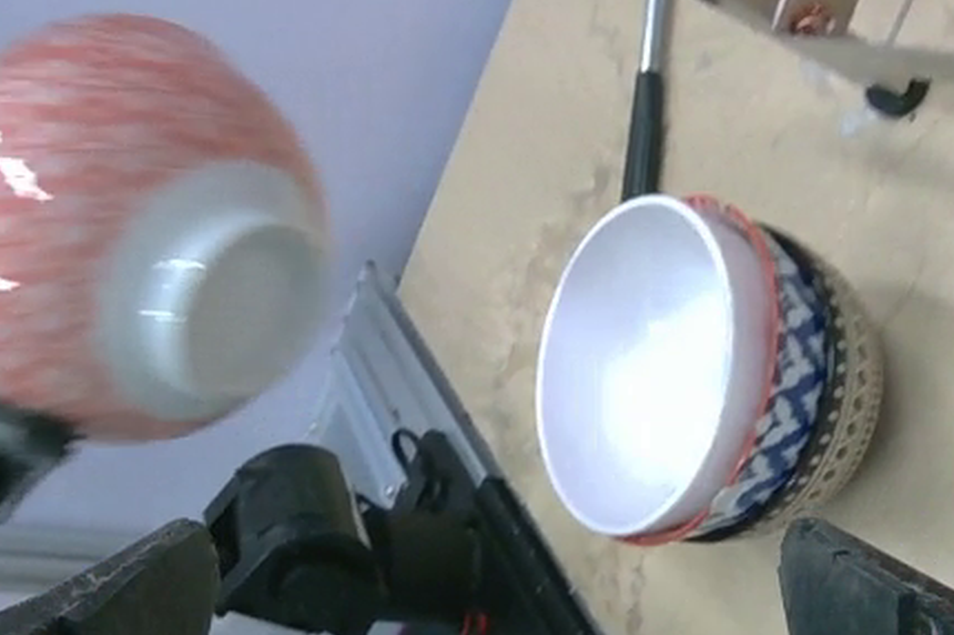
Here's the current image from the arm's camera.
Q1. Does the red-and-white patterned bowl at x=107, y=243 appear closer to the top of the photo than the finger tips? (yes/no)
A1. Yes.

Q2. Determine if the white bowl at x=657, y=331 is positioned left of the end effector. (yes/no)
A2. No.

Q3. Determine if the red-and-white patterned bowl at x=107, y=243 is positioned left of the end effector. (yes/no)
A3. Yes.

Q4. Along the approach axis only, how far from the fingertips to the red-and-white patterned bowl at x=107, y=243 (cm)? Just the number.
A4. 8.4

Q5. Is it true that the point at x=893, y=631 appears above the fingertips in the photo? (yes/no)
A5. No.

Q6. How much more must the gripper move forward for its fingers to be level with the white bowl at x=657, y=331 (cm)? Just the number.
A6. 17.1

